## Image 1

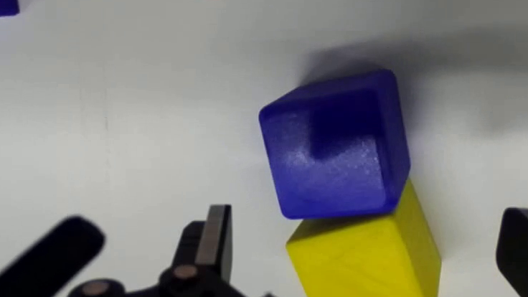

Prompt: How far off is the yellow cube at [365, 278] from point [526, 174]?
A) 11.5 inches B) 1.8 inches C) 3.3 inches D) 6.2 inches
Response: C)

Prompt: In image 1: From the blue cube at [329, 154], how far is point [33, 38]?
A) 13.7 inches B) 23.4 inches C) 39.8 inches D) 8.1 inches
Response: D)

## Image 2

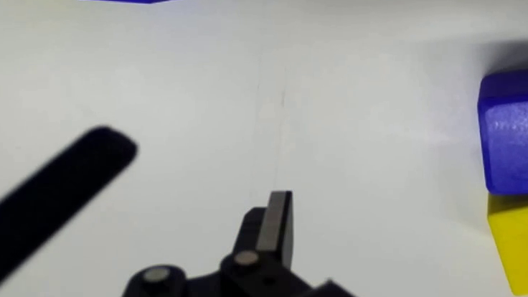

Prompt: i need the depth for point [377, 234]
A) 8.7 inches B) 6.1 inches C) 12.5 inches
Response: C)

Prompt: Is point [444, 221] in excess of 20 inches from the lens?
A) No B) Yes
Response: A)

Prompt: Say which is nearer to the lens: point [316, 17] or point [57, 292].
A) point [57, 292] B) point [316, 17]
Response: B)

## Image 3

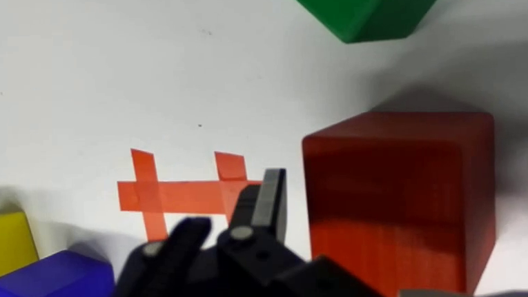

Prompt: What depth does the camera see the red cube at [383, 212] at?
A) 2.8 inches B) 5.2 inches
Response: B)

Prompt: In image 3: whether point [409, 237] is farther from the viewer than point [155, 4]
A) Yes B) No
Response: B)

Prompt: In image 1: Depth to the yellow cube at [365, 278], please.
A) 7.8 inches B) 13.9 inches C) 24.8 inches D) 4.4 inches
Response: A)

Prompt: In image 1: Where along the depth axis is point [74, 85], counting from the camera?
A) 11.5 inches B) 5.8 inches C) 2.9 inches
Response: A)

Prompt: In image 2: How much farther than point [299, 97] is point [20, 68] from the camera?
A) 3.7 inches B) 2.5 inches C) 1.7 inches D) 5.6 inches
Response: A)

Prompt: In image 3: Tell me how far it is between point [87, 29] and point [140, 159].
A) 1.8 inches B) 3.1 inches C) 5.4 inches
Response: B)

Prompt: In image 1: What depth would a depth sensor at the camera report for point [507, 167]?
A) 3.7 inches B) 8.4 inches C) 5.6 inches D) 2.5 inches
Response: B)

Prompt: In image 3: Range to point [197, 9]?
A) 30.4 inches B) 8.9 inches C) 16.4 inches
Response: B)

